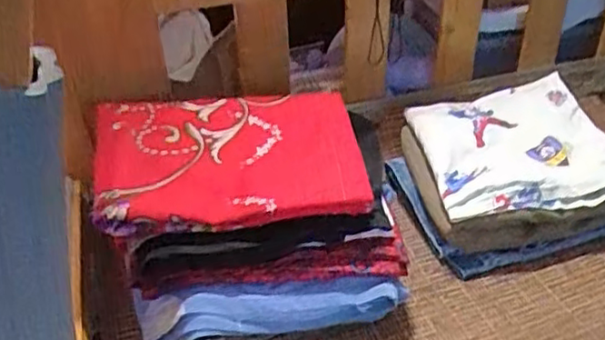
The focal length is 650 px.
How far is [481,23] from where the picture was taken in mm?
881

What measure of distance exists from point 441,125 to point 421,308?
0.226 meters

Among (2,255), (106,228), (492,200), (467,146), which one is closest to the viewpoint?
(2,255)

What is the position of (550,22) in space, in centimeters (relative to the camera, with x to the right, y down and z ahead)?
(35.3, -21.0, 92.1)

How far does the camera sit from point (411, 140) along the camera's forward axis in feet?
2.576

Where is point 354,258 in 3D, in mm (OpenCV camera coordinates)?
(49, 83, 610)

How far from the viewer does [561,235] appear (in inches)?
28.03

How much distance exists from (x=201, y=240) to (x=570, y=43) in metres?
0.646

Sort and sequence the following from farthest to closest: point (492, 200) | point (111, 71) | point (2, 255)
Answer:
point (111, 71), point (492, 200), point (2, 255)

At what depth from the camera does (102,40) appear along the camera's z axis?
0.824 metres

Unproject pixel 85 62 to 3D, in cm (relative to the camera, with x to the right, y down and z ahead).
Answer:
(-28.5, -14.2, 88.3)

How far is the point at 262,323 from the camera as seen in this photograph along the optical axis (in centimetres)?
59.0

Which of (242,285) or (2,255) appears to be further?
(242,285)

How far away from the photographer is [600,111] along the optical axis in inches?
36.64

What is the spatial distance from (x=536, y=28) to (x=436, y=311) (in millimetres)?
475

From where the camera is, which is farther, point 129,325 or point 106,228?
point 129,325

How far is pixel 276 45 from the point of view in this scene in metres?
0.913

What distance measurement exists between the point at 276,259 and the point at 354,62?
0.346 metres

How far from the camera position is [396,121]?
89.1cm

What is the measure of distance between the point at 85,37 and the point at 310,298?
0.442 m

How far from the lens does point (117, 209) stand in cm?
55.2

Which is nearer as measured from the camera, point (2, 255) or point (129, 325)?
point (2, 255)

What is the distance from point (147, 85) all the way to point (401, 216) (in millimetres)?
432
